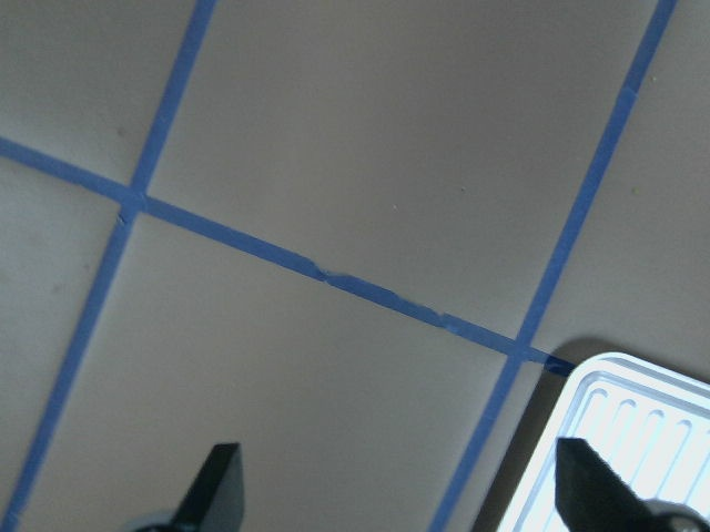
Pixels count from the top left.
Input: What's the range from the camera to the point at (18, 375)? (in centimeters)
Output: 29.5 centimeters.
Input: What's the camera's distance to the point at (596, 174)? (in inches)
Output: 11.7 inches.
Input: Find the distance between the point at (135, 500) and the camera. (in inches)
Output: 12.1 inches.
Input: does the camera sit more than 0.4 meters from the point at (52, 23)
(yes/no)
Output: No.
